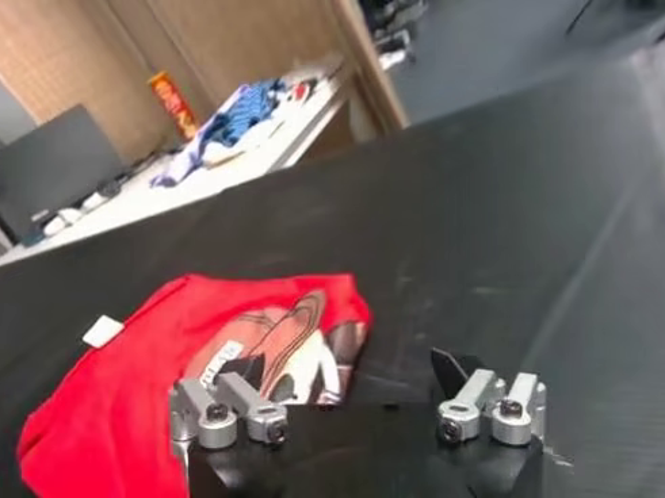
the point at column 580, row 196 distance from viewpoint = 14.1 inches
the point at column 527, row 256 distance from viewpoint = 13.0 inches
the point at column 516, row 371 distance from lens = 10.0 inches
